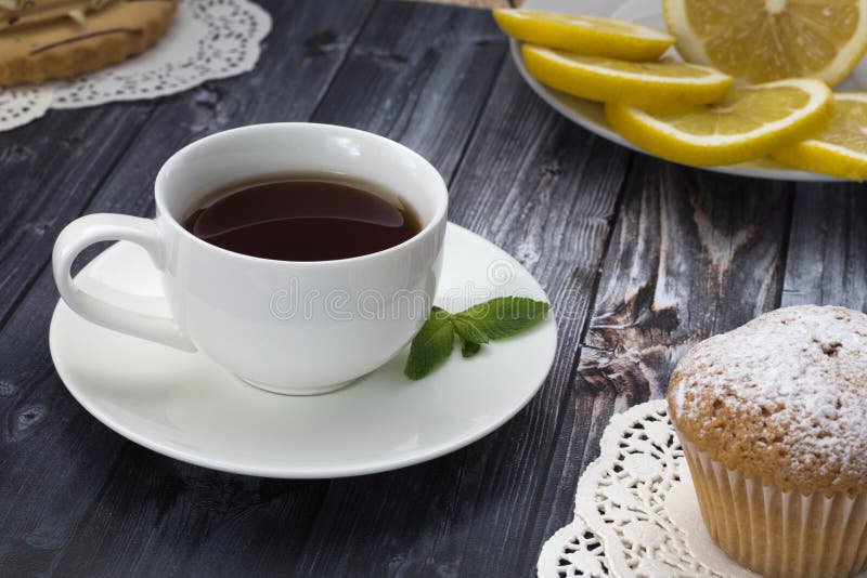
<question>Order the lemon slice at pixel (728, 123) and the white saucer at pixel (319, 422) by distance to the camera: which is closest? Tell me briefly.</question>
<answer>Should be the white saucer.</answer>
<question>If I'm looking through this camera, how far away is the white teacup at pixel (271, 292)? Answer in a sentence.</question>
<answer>I'd say 41.6 cm.</answer>
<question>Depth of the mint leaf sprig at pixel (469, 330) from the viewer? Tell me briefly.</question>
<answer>46.2 cm, roughly.</answer>
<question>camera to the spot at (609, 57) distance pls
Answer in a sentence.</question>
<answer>That's 61.5 cm.</answer>
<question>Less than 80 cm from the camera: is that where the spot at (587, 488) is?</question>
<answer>Yes.</answer>
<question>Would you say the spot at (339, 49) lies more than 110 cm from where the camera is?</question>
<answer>No.</answer>
